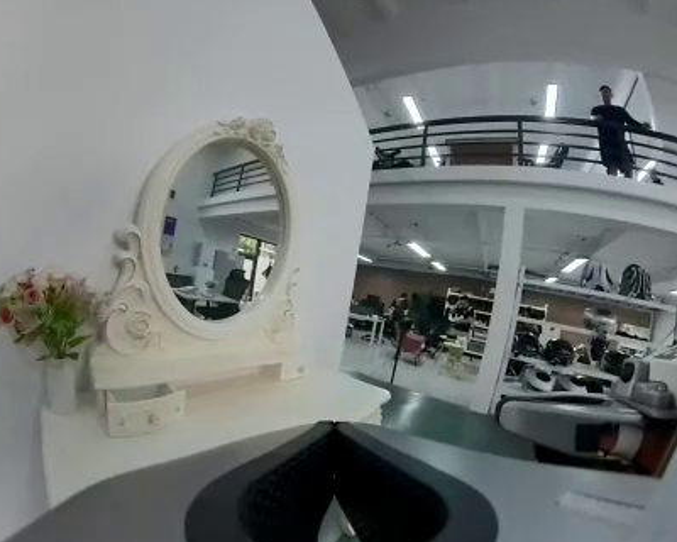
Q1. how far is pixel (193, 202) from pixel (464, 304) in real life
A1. 5.374 m

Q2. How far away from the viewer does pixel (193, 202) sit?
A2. 0.671 m

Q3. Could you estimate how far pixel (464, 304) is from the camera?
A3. 5.008 m

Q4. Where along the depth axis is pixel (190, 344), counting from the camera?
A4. 0.648 m

